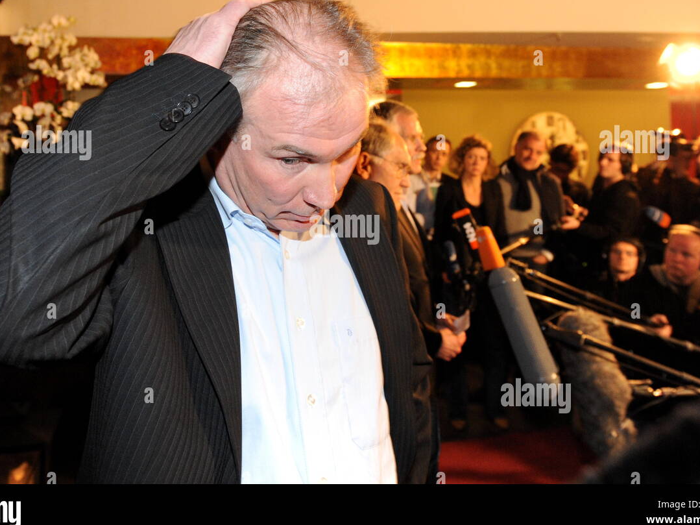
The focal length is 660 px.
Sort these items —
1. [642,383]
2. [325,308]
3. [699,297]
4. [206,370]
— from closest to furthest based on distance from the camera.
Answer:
[206,370]
[325,308]
[642,383]
[699,297]

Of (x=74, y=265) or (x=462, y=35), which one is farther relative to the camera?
(x=462, y=35)

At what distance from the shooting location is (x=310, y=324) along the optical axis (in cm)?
106

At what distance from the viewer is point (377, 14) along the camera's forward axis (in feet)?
14.1

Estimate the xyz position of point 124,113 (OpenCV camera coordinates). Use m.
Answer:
(-0.27, -0.18, 0.78)

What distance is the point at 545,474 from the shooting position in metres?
3.46

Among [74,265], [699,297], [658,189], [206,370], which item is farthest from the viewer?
[658,189]

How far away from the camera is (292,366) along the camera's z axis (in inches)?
39.4

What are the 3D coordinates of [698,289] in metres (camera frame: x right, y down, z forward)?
(1.86, 0.14, 3.55)

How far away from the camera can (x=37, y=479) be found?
2.76 m

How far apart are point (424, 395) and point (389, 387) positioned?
9.1 inches

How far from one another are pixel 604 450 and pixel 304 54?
219 cm

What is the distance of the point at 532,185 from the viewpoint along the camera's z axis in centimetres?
447

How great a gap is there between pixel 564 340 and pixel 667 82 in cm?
390

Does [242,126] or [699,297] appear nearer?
[242,126]

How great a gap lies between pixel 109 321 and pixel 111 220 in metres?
0.16

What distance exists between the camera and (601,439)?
8.61ft

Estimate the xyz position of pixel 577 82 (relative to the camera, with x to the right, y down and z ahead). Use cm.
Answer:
(189, -150, 554)

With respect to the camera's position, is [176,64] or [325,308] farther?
[325,308]

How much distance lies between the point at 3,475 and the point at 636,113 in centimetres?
774

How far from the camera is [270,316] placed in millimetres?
1036

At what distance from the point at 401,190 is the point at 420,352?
1.40 meters

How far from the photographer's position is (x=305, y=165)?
0.97m
